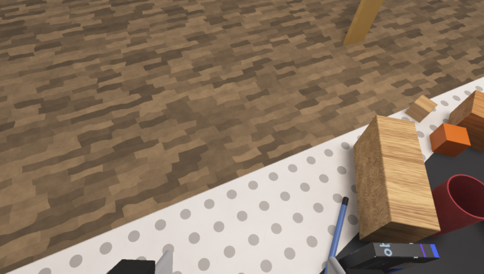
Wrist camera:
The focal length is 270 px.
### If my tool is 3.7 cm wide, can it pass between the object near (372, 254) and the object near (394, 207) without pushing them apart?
No

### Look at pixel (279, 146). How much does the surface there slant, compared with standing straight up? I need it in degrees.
90

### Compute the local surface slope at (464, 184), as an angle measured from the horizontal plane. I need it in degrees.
89

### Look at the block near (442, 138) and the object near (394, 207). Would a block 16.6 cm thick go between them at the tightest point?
No

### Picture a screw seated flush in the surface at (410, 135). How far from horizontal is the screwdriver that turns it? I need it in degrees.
90

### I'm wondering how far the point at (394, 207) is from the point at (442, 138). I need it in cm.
20.4

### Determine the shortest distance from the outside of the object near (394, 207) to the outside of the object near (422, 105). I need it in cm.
10.0

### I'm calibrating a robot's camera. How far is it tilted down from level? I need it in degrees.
55

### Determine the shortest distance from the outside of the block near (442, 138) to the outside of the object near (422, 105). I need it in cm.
2.6

